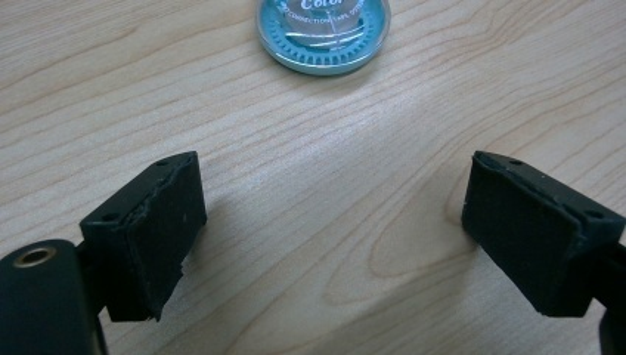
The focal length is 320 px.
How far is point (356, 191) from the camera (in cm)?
10.6
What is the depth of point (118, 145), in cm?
11.1
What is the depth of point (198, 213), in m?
0.088
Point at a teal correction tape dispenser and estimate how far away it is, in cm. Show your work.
Location: (322, 34)
Opposite edges: (262, 37), (384, 37)
Size in the image = 384 - 262 = 122 px
Physical size ≈ 4.8 cm
Distance from the camera = focal length * physical size / size in the image = 320 * 4.8 / 122 = 12.6 cm
